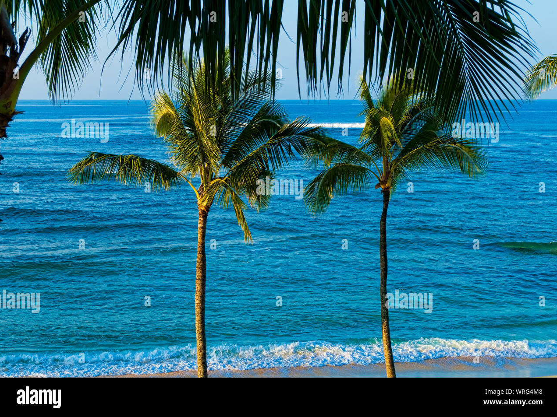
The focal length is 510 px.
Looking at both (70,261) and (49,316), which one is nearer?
(49,316)

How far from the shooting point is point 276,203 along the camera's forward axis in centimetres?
5572

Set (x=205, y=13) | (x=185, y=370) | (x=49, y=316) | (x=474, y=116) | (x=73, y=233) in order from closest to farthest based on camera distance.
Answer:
(x=205, y=13)
(x=474, y=116)
(x=185, y=370)
(x=49, y=316)
(x=73, y=233)

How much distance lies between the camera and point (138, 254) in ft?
130

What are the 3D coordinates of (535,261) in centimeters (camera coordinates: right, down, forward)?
(1929, 398, 3808)

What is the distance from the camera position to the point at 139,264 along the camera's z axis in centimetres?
3765

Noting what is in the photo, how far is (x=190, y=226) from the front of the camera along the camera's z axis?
158 feet

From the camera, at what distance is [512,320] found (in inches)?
1085

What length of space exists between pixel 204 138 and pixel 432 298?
23686mm

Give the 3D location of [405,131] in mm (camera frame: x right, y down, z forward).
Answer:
(3434, -2103, 13758)

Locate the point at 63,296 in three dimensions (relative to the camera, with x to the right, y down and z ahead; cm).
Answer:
(-1347, 549, 3181)

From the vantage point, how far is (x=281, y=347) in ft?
79.0

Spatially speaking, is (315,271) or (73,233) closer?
(315,271)

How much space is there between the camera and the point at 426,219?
5019 centimetres

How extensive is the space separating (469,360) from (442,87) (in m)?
21.4

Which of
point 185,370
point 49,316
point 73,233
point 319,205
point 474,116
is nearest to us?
point 474,116

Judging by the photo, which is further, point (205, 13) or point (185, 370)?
point (185, 370)

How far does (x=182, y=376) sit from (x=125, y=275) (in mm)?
16880

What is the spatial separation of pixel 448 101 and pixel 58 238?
146 ft

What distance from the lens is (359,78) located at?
12.1m

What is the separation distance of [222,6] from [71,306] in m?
31.4

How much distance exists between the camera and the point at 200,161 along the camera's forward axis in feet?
42.2
